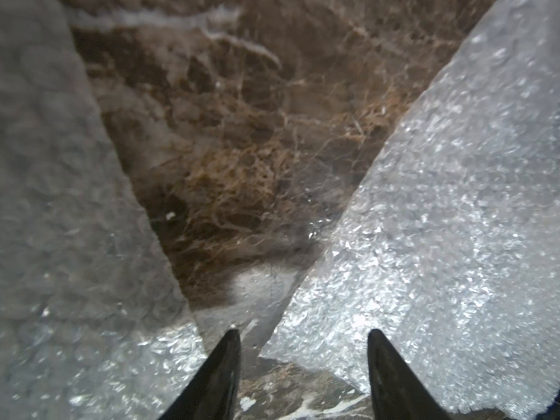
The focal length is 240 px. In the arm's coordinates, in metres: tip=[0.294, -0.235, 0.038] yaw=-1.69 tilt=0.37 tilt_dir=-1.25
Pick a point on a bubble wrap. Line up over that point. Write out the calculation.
Bubble wrap: at (85, 343)
Where the gripper would land: (286, 302)
Error right in the picture ≈ -0.082 m
Error up in the picture ≈ 0.002 m
Picture right, in the arm's axes = (cos(yaw), sin(yaw)) = (cos(-1.69), sin(-1.69)) = (-0.119, -0.993)
Picture up, in the arm's axes = (-sin(yaw), cos(yaw)) = (0.993, -0.119)
Move = error right × picture right + error up × picture up = -0.082 × (-0.119, -0.993) + 0.002 × (0.993, -0.119) = (0.012, 0.081) m
Target = tip + move = (0.294, -0.235) + (0.012, 0.081) = (0.306, -0.154) m
Length of the move = √(0.012² + 0.081²) = 0.082 m
Already lined up (within 0.02 m)? 0.082 ≥ 0.02, so no
